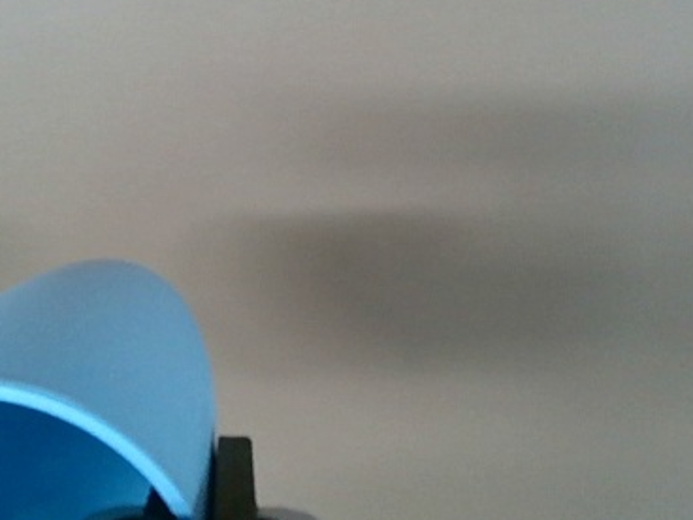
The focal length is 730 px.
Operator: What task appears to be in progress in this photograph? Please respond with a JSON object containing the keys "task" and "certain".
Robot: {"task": "possibly holding or moving a hollow, cup-like blue object with the gripper", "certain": false}
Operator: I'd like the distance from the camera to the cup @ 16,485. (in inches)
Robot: 7.1 in
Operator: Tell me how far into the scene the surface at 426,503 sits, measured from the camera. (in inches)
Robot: 16.7 in
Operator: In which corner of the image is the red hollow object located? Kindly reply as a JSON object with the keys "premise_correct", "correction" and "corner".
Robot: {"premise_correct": false, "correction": "The hollow object is blue, not red.", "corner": "lower left"}
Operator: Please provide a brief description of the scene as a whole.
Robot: A smooth, hollow blue object with a curved rim occupies the lower-left corner, with a black part beside it that is probably a portion of the gripper. The remainder of the view is a plain, greyish surface marked by soft, blurry shadows.
